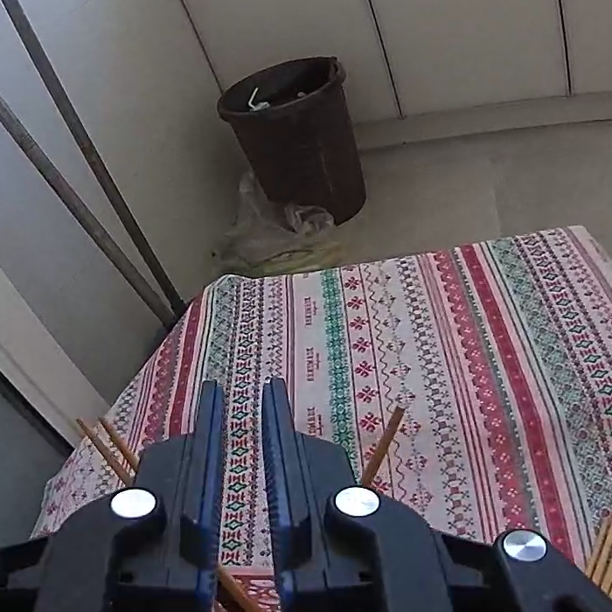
object width the dark bin (mm) = 212
range the dark bin located at (x=301, y=145) to the cloth located at (x=538, y=382) (mm) = 679
